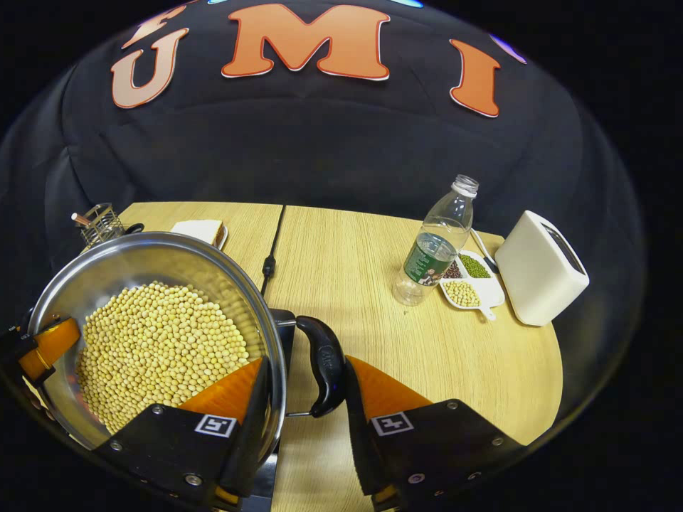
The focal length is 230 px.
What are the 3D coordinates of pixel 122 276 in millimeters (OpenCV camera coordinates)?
(-238, 18, 173)

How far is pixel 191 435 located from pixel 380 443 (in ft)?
0.215

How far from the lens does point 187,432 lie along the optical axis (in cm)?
4.4

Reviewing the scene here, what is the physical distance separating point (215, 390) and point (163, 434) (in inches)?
1.90

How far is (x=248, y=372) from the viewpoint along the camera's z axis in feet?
0.362

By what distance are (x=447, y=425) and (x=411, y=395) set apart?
0.113ft

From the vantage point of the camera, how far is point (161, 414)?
0.157 ft

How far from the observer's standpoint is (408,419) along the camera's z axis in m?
0.065

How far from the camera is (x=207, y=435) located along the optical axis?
46 mm

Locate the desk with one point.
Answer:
[385, 320]

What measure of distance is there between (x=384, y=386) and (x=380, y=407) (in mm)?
20

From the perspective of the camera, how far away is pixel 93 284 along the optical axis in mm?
145

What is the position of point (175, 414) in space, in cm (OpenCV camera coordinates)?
(-6.0, 6.9, 5.1)

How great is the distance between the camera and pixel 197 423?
0.051 m

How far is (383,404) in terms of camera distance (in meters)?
0.083
